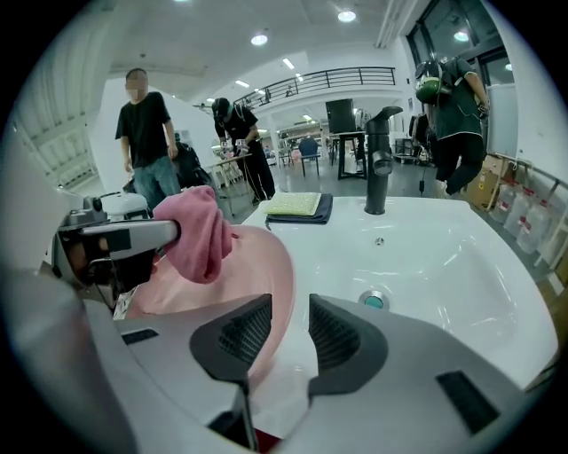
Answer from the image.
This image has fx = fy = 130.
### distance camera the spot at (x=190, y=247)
13.1 centimeters.

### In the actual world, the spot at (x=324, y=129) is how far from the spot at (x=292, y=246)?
485.4 centimeters.

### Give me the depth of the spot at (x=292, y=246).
24.7 centimeters.

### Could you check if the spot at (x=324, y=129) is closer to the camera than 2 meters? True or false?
False.

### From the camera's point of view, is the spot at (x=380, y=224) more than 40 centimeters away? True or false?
False.

